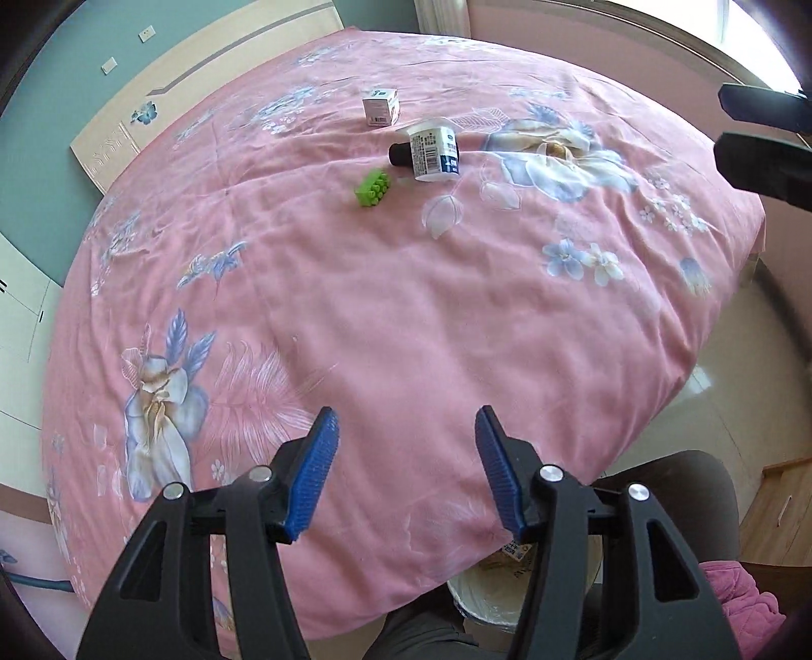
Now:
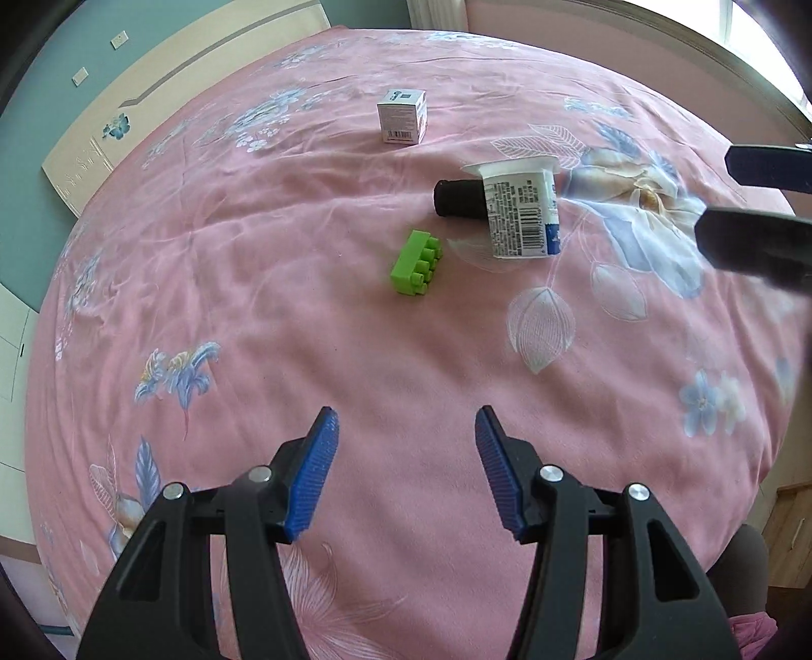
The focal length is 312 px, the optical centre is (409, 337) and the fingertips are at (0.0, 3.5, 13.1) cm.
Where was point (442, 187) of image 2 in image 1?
[394, 147]
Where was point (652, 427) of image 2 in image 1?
[515, 266]
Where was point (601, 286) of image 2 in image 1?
[487, 192]
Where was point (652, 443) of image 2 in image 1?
[515, 275]
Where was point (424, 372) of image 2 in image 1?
[370, 242]
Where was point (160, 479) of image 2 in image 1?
[187, 333]
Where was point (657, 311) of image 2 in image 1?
[530, 205]
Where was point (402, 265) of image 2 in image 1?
[363, 188]
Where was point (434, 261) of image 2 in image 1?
[384, 187]
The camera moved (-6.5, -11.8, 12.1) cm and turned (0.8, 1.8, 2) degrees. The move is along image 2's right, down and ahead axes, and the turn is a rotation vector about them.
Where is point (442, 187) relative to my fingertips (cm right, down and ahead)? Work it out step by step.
In image 1: (394, 147)
Lens distortion: too large to triangulate
Depth: about 22.4 cm
Right of the camera: about 2.6 cm
Down from the camera: about -11.8 cm
From the fingertips = (right, down, depth) - fingertips = (2.6, -11.8, 22.4) - (0.0, 3.5, 13.1) = (2.6, -15.3, 9.3) cm
Would closing now pinch that exact spot? no
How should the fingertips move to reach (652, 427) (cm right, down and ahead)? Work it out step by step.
In image 1: (515, 266)
Lens distortion: too large to triangulate
Depth: about 14.2 cm
Right of the camera: about 14.9 cm
Down from the camera: about 5.5 cm
From the fingertips = (right, down, depth) - fingertips = (14.9, 5.5, 14.2) - (0.0, 3.5, 13.1) = (14.9, 2.0, 1.1) cm
Would closing now pinch that exact spot? no
